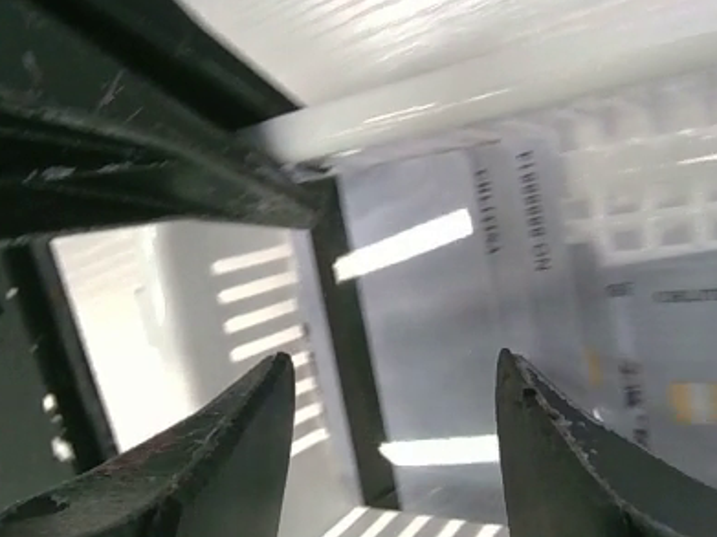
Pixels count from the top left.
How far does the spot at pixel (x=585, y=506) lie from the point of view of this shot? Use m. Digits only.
0.076

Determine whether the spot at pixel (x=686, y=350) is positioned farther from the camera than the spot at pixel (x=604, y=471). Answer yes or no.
Yes.

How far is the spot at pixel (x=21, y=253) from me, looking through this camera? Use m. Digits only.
0.280

